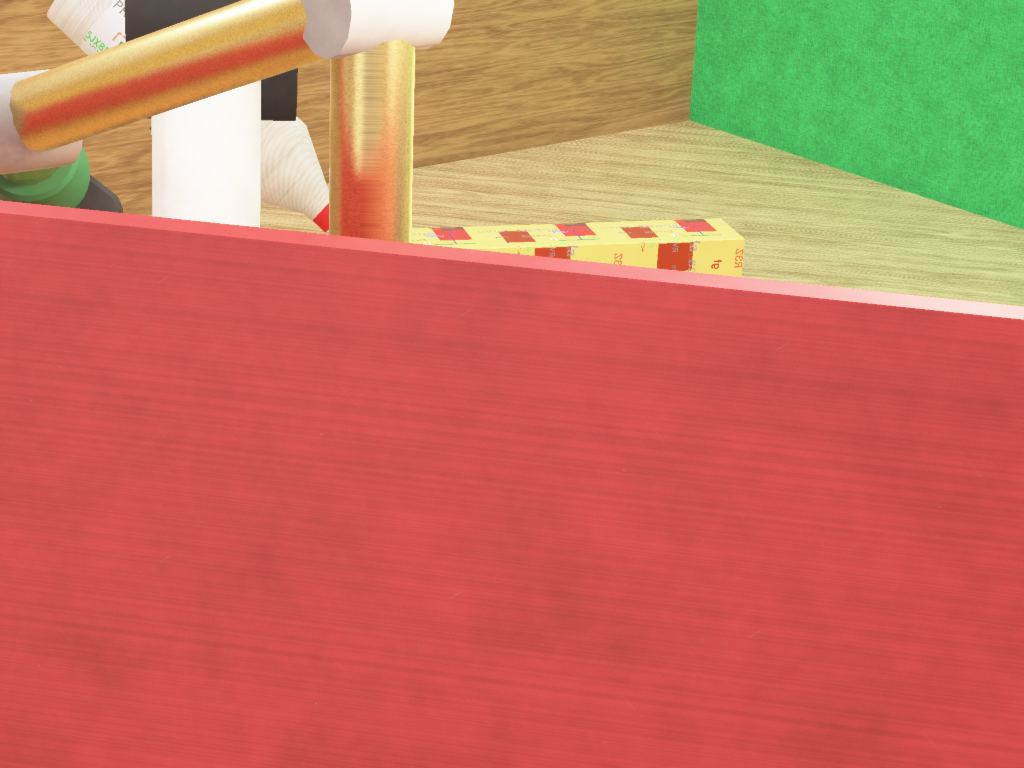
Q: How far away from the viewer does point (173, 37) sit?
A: around 1.3 m
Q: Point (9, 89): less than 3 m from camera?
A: yes
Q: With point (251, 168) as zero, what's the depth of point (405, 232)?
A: around -0.5 m
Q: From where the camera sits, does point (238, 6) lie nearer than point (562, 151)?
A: yes
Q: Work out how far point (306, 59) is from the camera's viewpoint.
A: around 1.2 m
